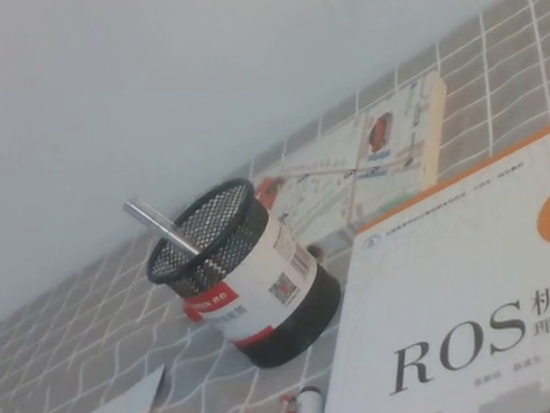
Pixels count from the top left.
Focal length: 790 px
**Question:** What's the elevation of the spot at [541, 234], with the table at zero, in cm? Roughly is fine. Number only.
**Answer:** 4

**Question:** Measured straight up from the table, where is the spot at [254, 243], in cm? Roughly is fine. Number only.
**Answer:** 8

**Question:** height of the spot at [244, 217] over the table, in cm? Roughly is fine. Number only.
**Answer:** 9

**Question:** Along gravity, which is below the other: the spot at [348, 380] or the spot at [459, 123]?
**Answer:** spot at [459, 123]

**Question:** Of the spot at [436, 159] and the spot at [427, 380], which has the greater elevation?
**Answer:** spot at [427, 380]

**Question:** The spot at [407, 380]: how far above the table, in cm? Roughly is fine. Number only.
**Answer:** 4

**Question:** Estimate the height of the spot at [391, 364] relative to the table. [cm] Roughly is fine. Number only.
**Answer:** 4

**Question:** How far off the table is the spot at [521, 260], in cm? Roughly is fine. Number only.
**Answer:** 4

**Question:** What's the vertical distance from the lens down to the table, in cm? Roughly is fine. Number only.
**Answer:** 26

